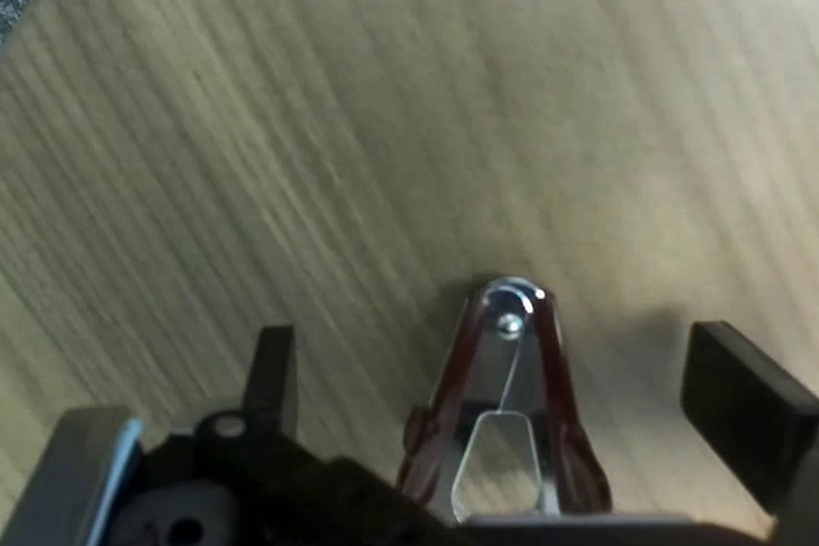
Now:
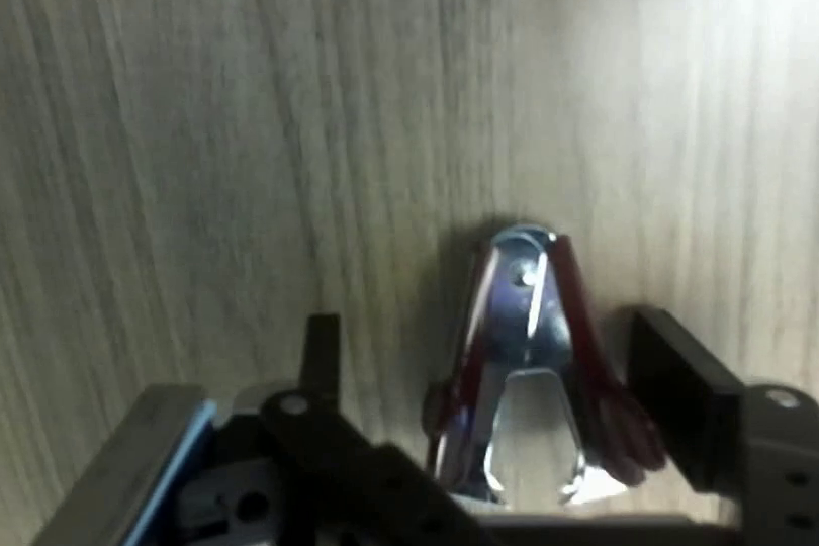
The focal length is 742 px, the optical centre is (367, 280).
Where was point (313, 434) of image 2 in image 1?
on the gripper
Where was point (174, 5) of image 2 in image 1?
out of view
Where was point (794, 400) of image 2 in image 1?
on the gripper
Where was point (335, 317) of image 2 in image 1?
on the gripper
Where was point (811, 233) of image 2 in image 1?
out of view
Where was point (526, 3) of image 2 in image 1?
out of view
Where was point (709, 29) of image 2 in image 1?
out of view
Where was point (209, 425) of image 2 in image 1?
on the gripper
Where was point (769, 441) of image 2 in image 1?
on the gripper
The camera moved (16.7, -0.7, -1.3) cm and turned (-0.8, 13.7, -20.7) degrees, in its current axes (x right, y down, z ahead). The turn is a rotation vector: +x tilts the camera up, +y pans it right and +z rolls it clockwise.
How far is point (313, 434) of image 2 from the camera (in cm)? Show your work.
In image 1: it moves with the camera, so can't triangulate
Depth by eye ≈ 11.2 cm
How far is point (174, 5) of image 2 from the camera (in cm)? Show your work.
In image 1: out of view, so can't triangulate
Depth by eye ≈ 15.2 cm
